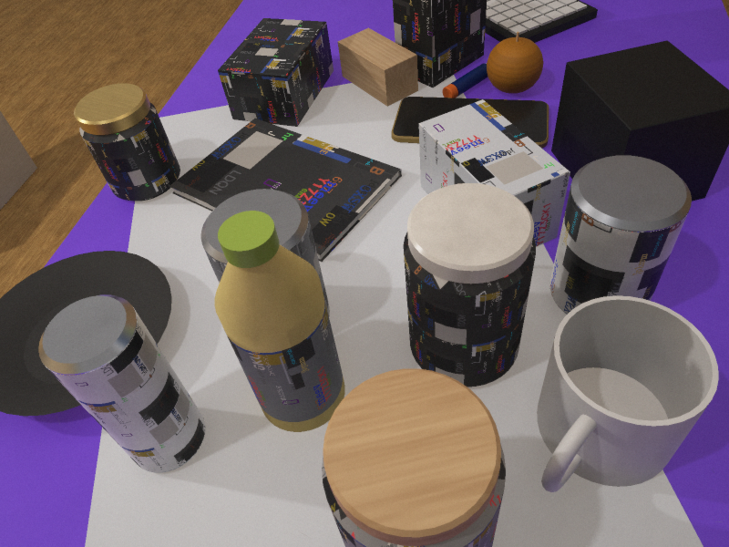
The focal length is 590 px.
Check which of the jar at (467,280) and the marker at (466,82) is farther from the camera.
Answer:
The marker, by depth.
For this image, is the point at (426,329) less than 20 centimetres away from the camera?
Answer:
no
What's the depth to the point at (53,466)?
Answer:
41.3 centimetres from the camera.
depth check: the box at (644,113) beyond the block at (378,66)?
Answer:
no
